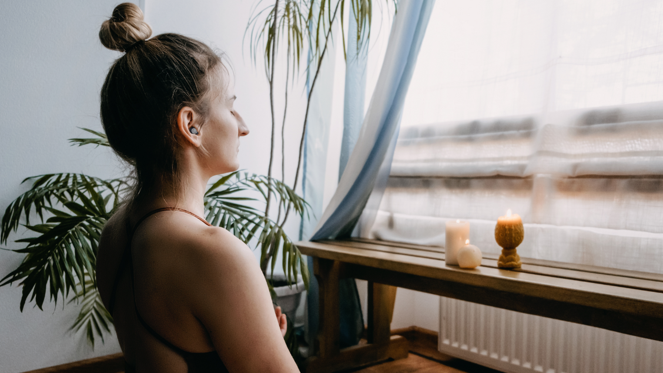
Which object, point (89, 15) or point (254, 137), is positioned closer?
point (89, 15)

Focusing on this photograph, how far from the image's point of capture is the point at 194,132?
676 mm

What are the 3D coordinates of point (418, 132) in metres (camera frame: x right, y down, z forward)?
(0.39, -0.24, 1.98)

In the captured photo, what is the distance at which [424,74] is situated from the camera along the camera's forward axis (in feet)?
6.40

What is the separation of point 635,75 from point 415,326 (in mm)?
1468

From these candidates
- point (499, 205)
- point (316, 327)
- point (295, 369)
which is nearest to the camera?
point (295, 369)

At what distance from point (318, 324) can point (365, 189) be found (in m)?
0.64

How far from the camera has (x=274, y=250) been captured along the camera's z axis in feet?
5.24

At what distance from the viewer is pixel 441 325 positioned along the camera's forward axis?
1.90 metres

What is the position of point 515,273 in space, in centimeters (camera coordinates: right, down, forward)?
(52, 25, 125)

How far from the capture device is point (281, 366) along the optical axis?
0.55m

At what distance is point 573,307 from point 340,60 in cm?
166

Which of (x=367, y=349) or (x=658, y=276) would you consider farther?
(x=367, y=349)

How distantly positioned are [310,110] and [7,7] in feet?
4.33

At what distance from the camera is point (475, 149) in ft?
5.82

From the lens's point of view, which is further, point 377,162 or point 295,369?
point 377,162

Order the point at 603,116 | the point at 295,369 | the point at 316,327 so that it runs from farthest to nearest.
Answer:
the point at 316,327
the point at 603,116
the point at 295,369

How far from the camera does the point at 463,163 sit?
1809 millimetres

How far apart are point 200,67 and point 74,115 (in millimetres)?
1451

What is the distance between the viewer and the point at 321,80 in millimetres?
2266

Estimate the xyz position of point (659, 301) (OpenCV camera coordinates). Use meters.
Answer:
(0.68, 0.24, 0.91)

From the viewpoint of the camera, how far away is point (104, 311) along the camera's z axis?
5.62 feet

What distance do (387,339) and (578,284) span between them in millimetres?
1104
